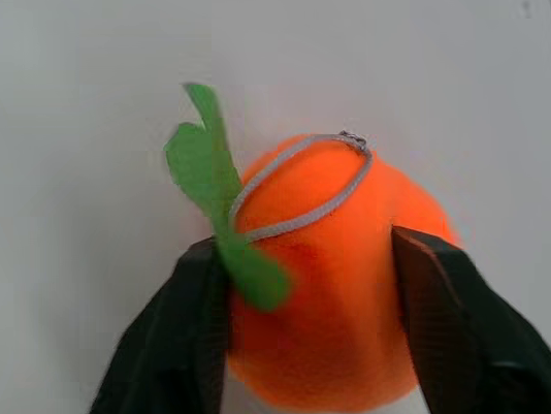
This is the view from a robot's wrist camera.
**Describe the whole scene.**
Two black gripper fingers are holding a round, soft-looking orange object with green leaf-shaped pieces and a grey cord loop on top. The background is a plain, pale grey surface.

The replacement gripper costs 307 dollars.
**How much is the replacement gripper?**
307 dollars

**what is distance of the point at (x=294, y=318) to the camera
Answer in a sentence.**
The camera depth at the point at (x=294, y=318) is 8.3 cm.

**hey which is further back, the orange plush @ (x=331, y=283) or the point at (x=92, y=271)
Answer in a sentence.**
Of the orange plush @ (x=331, y=283) and the point at (x=92, y=271), the one farther from the camera is the point at (x=92, y=271).

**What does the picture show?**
A black two-fingered gripper holds a round orange plush with green felt-like leaves and a grey cord loop.

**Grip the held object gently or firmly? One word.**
Gently

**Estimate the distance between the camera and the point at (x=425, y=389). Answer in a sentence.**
Measured from the camera, the point at (x=425, y=389) is 7.6 cm away.

